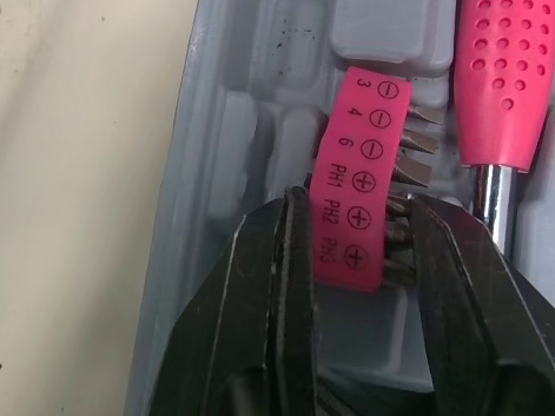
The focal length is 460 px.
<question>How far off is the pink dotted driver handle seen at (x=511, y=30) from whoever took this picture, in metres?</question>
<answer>approximately 0.097 metres</answer>
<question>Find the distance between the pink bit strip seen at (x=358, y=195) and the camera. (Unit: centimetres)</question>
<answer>approximately 9.5 centimetres</answer>
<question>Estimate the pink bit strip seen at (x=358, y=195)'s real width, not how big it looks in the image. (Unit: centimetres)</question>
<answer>approximately 1.6 centimetres</answer>
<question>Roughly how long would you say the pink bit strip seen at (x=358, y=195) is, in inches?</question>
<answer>approximately 1.8 inches</answer>
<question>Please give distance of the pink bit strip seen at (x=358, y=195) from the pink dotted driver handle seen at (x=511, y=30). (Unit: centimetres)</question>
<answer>approximately 4.8 centimetres</answer>
